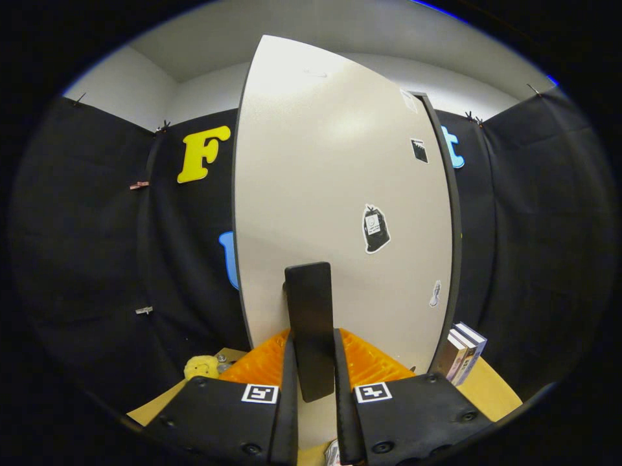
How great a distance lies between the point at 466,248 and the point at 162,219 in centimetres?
143.1

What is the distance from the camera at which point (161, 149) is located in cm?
85.0

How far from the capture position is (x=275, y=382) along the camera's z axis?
0.070m

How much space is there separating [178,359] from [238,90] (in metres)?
1.682

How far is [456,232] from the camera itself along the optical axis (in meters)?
0.297

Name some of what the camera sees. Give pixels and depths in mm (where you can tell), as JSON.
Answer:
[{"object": "white shoe cabinet door", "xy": [338, 194]}, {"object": "yellow soft toy", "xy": [201, 367], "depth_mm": 492}]

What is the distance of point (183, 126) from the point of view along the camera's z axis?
85.6 cm

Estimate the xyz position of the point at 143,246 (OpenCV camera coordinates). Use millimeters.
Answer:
(-790, 64, 770)

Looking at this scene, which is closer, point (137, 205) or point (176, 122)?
point (137, 205)

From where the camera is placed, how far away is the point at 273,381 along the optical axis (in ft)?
0.234

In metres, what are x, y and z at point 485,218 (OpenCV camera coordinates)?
(0.864, -0.096, 0.792)

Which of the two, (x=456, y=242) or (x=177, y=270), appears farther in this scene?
(x=177, y=270)

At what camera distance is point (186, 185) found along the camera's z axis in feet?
2.726

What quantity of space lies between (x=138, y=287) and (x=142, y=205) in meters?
0.453

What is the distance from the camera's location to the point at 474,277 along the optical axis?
2.626ft

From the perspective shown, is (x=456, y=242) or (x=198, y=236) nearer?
(x=456, y=242)

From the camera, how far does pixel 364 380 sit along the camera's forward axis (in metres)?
0.070

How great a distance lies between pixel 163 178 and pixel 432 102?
1530 millimetres
